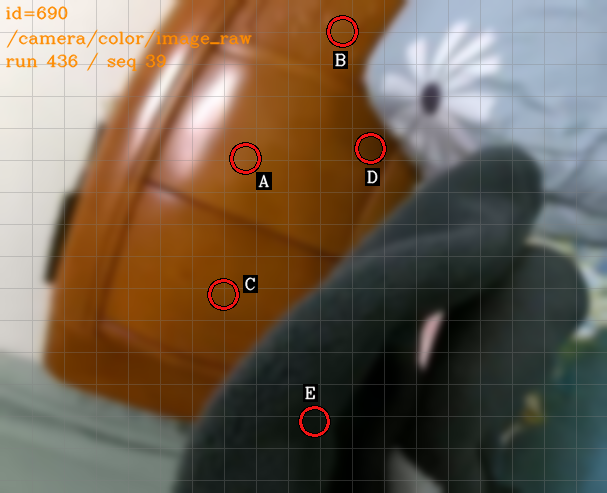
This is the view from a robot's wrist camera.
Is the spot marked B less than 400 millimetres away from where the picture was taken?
No

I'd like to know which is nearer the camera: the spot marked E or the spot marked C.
The spot marked E

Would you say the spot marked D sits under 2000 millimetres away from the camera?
Yes

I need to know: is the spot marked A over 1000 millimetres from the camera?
No

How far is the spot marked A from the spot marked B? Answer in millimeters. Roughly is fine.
290 millimetres

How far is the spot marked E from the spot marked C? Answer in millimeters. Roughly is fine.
690 millimetres

